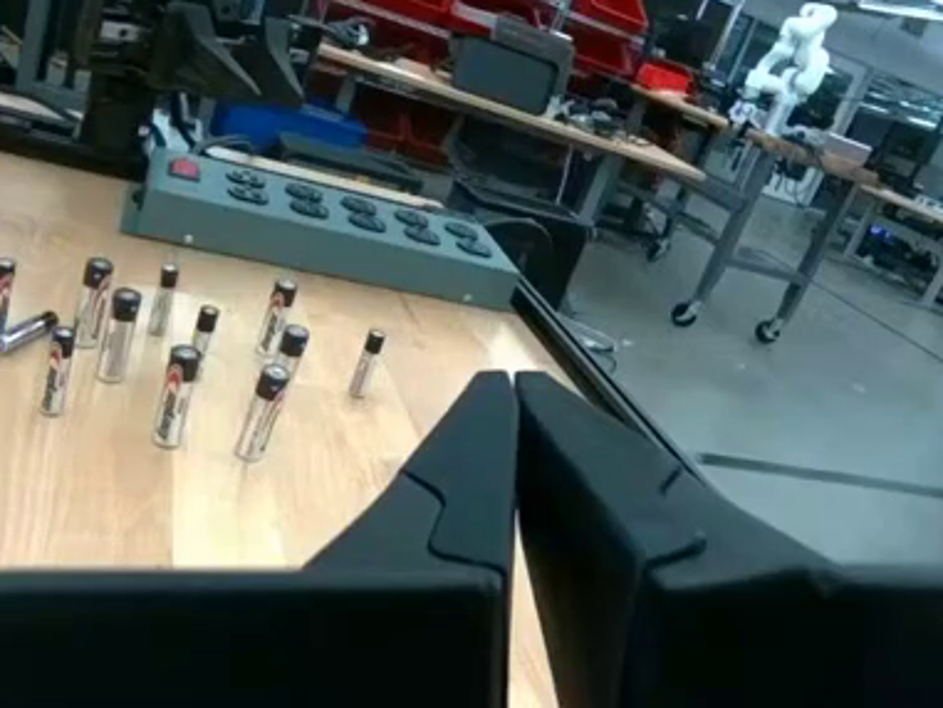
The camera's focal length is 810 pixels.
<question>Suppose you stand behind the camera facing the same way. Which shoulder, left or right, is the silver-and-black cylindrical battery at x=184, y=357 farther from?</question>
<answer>right</answer>
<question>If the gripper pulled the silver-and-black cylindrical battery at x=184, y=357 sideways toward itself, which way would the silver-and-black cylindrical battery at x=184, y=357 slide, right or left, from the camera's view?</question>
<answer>right</answer>
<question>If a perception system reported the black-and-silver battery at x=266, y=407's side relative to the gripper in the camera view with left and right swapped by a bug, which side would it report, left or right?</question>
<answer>right</answer>
